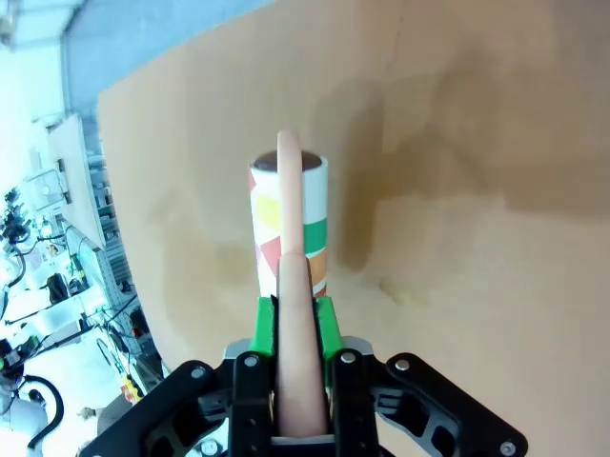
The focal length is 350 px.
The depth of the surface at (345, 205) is 25.6 centimetres.
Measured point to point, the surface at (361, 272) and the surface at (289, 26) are 20.1 centimetres apart.
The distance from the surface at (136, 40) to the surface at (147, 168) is 206.0 centimetres.
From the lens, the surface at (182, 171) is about 41.0 centimetres away.
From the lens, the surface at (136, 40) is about 188.3 centimetres away.
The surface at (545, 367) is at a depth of 17.4 centimetres.
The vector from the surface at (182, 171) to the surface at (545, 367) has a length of 42.3 centimetres.
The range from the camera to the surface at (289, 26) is 23.3 centimetres.
